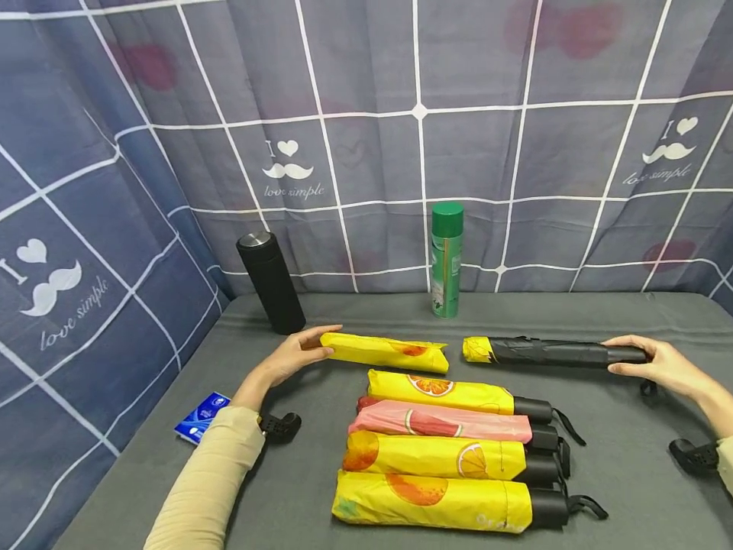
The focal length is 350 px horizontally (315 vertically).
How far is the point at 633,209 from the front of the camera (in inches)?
23.15

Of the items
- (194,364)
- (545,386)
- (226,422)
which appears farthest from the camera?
(194,364)

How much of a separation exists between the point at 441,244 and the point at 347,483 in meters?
0.394

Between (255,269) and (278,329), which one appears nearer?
(255,269)

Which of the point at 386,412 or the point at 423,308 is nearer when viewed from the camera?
the point at 386,412

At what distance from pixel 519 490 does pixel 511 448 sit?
4.6cm

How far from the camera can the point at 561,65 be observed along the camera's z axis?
0.466m

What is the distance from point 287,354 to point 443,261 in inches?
11.93

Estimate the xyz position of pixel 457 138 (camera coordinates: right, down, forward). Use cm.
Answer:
(14.5, -24.0, 54.9)

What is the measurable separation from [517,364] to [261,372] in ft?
1.313

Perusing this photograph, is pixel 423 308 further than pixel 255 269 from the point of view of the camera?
Yes

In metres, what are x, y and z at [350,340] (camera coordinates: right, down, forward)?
(-0.026, 0.115, 0.566)

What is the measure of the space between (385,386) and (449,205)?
325 millimetres

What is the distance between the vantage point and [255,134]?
0.584 m

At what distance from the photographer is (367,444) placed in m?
0.452

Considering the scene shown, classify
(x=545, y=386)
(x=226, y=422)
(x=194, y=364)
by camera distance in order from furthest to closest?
(x=194, y=364), (x=545, y=386), (x=226, y=422)

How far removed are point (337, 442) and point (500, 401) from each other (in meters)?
0.241

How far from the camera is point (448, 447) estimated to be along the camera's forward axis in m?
0.429

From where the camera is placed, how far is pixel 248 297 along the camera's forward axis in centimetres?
83.0

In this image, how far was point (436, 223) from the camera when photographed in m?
0.565

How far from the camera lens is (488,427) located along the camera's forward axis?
1.473 ft

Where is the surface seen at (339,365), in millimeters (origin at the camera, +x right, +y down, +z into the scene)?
(-46, 173, 614)

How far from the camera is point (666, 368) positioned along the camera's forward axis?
1.456ft
